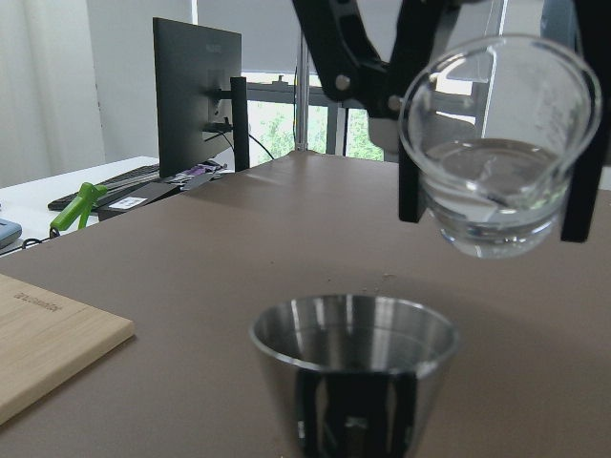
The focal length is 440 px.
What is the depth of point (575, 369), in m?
0.442
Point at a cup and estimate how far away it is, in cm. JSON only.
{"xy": [499, 116], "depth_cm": 11.6}
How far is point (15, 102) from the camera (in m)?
2.215
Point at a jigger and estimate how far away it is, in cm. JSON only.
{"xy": [345, 407], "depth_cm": 9.1}
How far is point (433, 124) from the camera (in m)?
0.124
